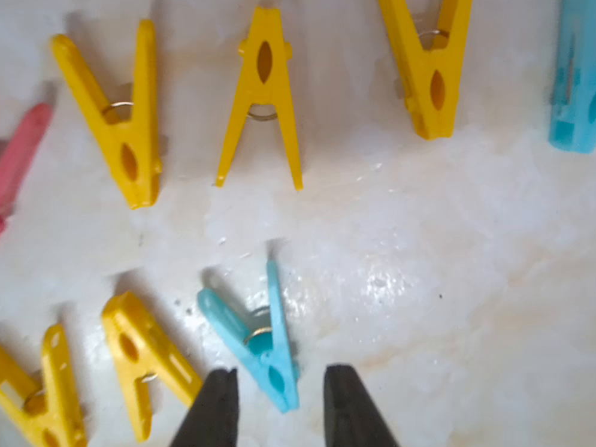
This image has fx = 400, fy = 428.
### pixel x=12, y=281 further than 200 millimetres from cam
No.

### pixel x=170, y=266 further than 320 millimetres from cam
No.

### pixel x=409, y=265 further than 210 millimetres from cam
No.

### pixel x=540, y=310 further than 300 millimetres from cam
No.

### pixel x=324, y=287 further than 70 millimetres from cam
Yes.

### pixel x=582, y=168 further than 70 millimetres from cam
Yes.

